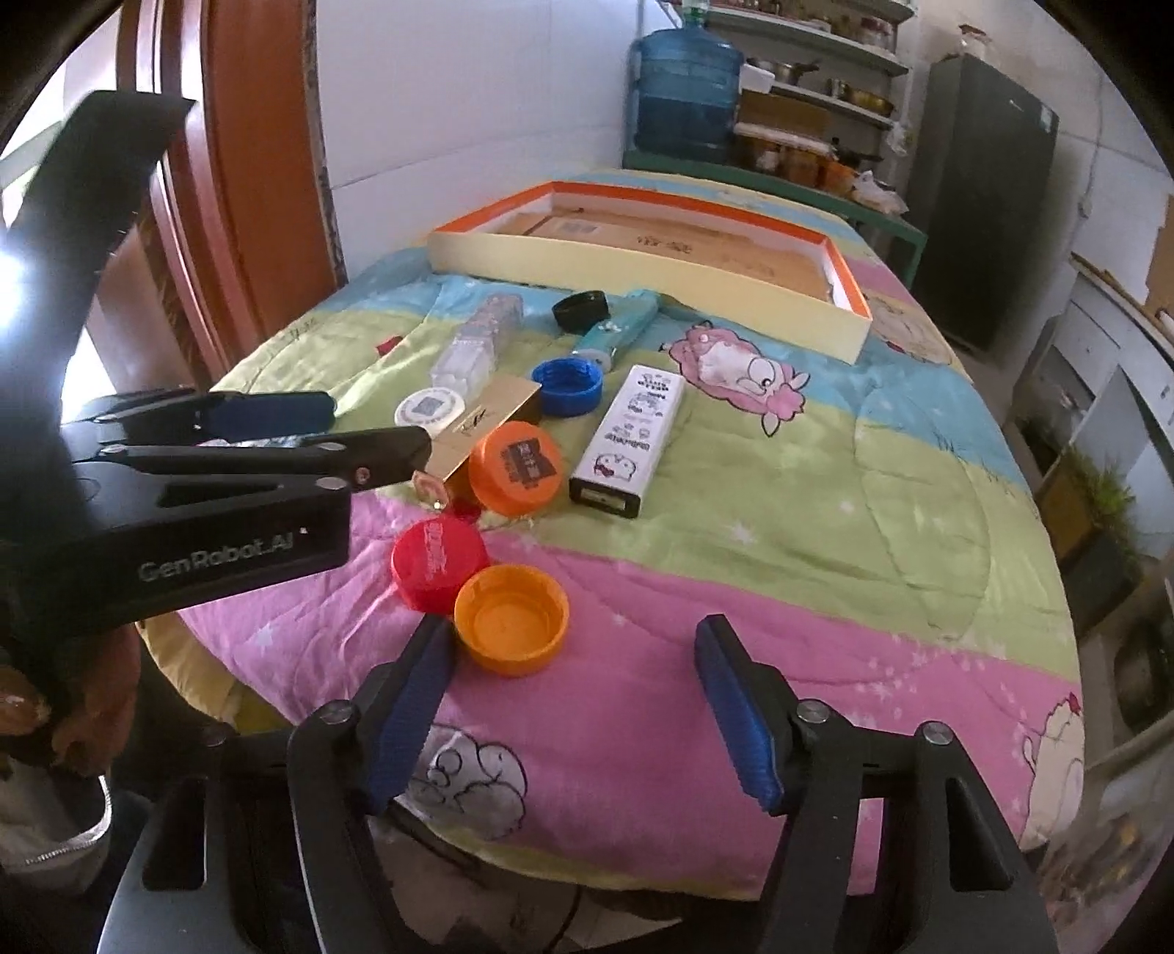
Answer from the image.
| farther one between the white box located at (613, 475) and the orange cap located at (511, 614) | The white box. |
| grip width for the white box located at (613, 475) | 25 mm. |
